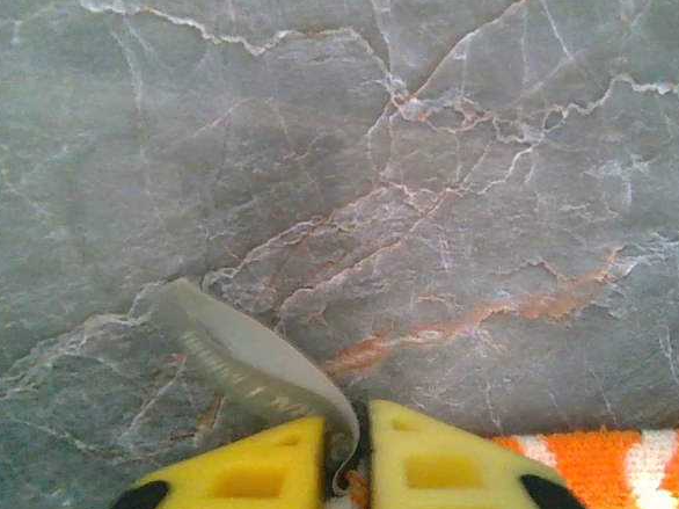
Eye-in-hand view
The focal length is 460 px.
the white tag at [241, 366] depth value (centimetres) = 9
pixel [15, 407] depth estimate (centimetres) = 8
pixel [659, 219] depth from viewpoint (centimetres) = 10
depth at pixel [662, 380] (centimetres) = 11
